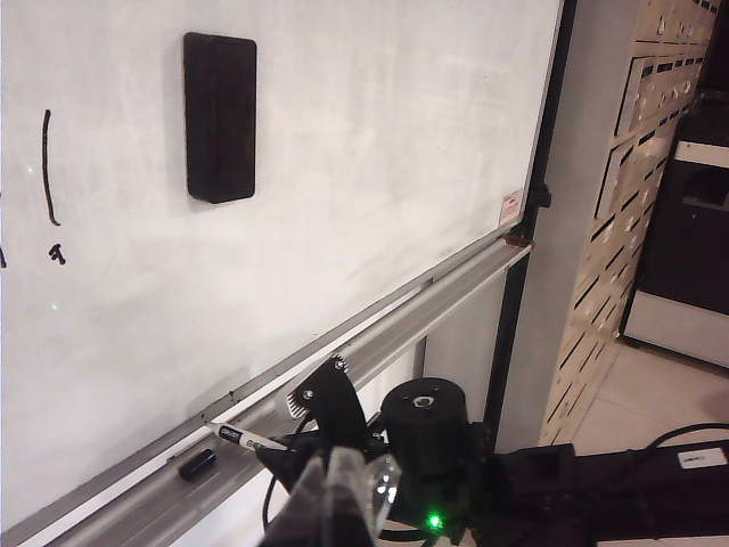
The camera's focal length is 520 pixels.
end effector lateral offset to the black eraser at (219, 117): 112 mm left
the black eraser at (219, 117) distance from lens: 395 mm
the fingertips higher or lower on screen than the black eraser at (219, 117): lower
